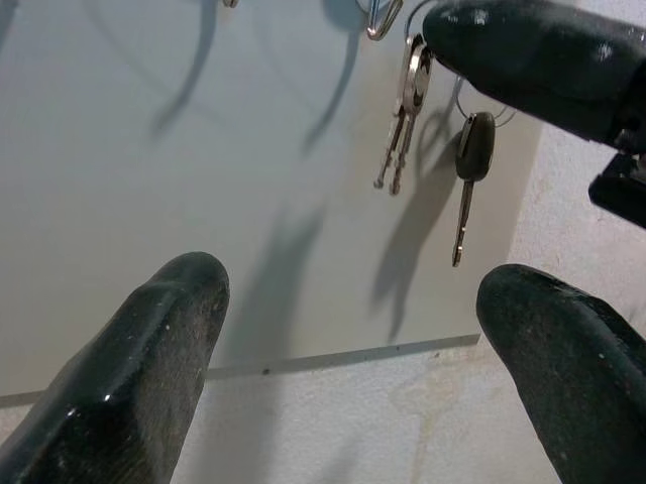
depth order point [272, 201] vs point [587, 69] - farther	point [272, 201]
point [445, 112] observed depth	21 cm
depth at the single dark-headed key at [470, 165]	20 cm
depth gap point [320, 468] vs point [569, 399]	19 cm
